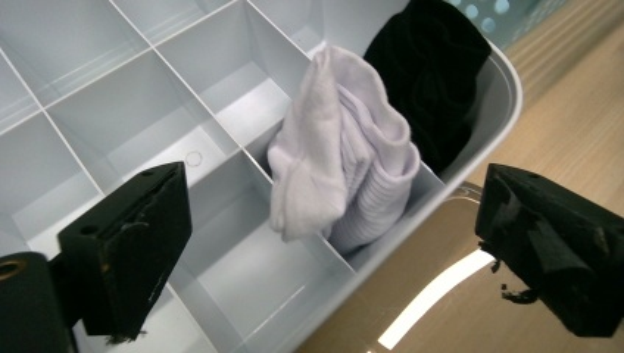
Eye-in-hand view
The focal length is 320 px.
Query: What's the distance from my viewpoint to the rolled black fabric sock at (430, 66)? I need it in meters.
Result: 0.161 m
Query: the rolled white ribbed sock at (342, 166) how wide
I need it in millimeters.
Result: 66 mm
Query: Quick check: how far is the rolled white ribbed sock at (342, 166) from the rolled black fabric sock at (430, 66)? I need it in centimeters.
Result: 7.4 cm
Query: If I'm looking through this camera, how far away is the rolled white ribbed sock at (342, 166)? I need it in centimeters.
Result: 13.6 cm
